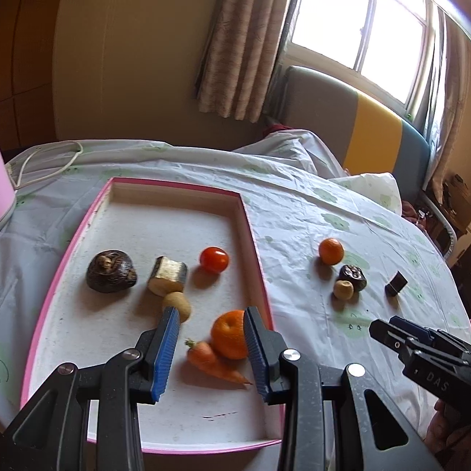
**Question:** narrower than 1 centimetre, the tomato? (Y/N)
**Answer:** N

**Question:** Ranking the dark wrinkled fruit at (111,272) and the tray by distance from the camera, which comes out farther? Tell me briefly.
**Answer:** The farther one is the tray.

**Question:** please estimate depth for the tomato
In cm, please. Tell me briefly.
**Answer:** It's roughly 22.0 centimetres from the lens.

